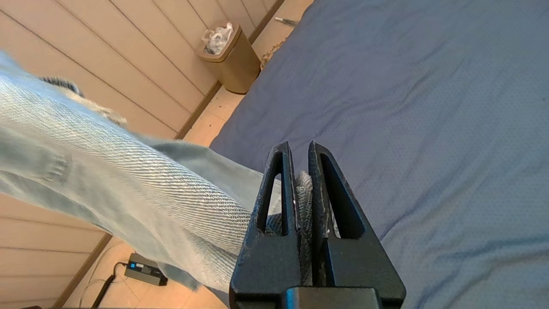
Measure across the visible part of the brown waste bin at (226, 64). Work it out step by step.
True size ≈ 24.9 cm
Edge pixels: (213, 74), (251, 48)
Apparent size = √((251 − 213)² + (74 − 48)²) = 46 px
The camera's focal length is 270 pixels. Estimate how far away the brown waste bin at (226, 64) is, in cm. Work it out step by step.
Distance = focal length × true size / apparent size = 270 × 24.9 / 46 = 146.2 cm
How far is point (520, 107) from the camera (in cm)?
47.3
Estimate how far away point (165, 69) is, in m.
1.337
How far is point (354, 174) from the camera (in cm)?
54.2
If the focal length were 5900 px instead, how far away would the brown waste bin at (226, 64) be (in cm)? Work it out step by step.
Distance = focal length × true size / apparent size = 5900 × 24.9 / 46 = 3193.7 cm
